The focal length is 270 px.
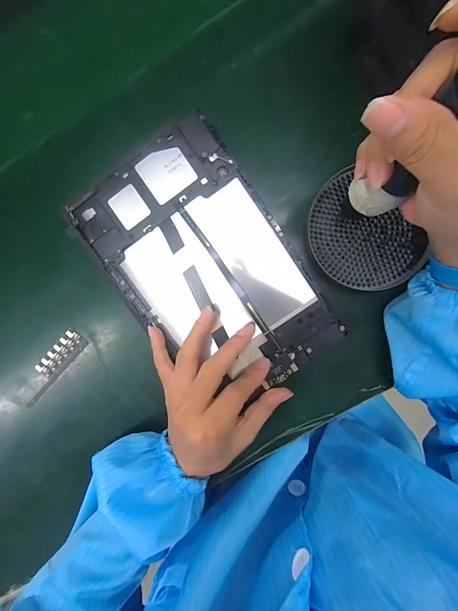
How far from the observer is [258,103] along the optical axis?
0.25m

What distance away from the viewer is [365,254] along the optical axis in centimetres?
25.6

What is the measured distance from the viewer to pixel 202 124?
0.747 feet

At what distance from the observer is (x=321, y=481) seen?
0.26 m

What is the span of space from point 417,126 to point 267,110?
177mm

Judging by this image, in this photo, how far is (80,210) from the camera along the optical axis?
23.9 cm

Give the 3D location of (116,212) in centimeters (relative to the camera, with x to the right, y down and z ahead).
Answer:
(-10.1, -8.3, 23.9)

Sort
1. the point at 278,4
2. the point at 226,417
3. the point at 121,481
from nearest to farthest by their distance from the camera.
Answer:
the point at 226,417 < the point at 121,481 < the point at 278,4

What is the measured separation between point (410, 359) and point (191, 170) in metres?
0.26

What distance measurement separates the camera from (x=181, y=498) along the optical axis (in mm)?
230

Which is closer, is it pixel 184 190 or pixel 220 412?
pixel 220 412

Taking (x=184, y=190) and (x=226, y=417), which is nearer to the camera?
(x=226, y=417)

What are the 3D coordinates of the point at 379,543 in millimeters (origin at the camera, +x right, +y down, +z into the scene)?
(106, 168, 189)

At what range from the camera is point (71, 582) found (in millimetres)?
225

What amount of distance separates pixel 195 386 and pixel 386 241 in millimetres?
219

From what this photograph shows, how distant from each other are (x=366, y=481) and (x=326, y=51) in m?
0.41

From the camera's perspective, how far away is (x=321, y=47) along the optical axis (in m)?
0.24

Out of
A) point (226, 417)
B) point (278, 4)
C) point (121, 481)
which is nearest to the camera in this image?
point (226, 417)

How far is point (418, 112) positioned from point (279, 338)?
176 mm

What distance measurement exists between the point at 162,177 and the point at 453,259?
23.0cm

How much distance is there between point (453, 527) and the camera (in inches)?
7.84

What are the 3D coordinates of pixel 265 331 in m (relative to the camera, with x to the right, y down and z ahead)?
(0.033, 0.024, 0.242)

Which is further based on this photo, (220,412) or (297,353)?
(297,353)
